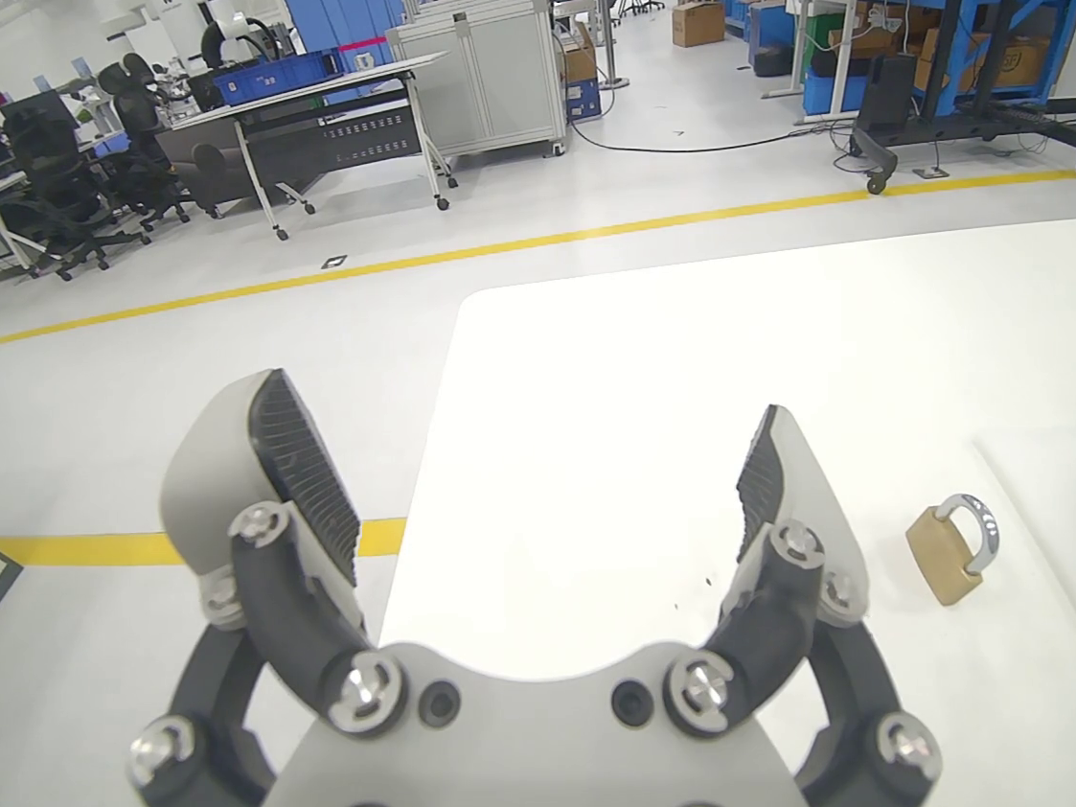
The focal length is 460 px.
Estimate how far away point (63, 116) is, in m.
2.953
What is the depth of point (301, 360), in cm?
174.3
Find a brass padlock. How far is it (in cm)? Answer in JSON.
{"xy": [946, 561], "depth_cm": 23.4}
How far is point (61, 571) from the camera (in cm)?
124.8
